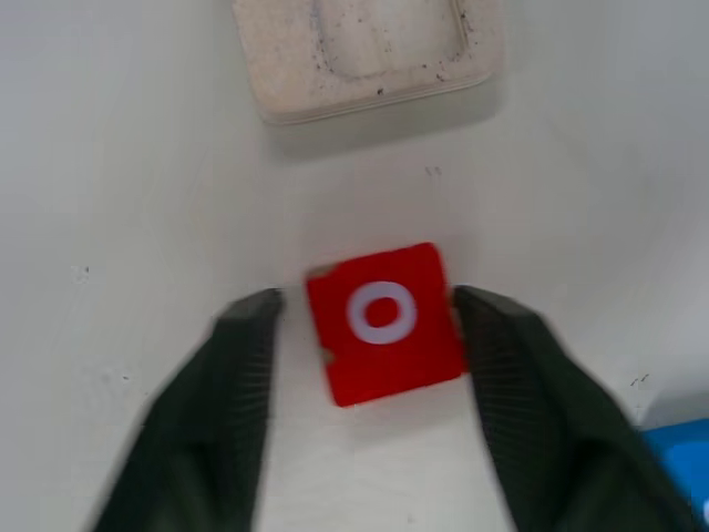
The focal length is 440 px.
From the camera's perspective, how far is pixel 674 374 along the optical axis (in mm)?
116

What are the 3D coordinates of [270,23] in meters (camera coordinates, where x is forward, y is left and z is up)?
(0.096, 0.017, 0.054)

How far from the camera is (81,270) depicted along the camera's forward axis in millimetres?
109

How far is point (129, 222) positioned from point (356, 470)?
0.271 ft

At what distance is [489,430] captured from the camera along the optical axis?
0.087m

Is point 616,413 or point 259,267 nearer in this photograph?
point 616,413

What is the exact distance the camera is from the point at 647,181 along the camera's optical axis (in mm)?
115

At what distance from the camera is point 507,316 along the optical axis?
0.258ft

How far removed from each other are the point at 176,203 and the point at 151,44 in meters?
0.040

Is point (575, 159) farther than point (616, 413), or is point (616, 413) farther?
point (575, 159)

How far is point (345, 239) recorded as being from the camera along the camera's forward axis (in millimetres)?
111

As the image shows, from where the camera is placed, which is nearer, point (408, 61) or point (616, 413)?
point (616, 413)

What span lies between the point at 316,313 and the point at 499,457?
0.156 ft

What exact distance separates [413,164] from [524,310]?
0.155ft

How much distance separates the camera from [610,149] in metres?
0.115

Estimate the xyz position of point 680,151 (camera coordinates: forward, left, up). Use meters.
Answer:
(0.116, -0.089, 0.031)

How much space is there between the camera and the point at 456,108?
0.112 metres

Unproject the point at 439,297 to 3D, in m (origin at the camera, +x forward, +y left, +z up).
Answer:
(0.102, -0.021, -0.007)

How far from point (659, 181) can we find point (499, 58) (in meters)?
0.055

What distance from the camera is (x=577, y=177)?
0.115 metres

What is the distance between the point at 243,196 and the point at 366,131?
0.035m
